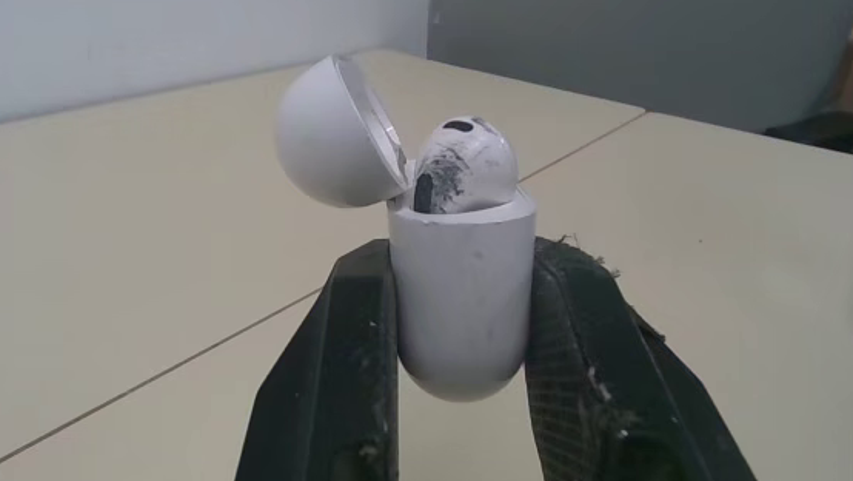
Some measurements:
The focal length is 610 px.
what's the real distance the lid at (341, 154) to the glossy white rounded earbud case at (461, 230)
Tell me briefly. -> roughly 18 millimeters
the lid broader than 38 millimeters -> No
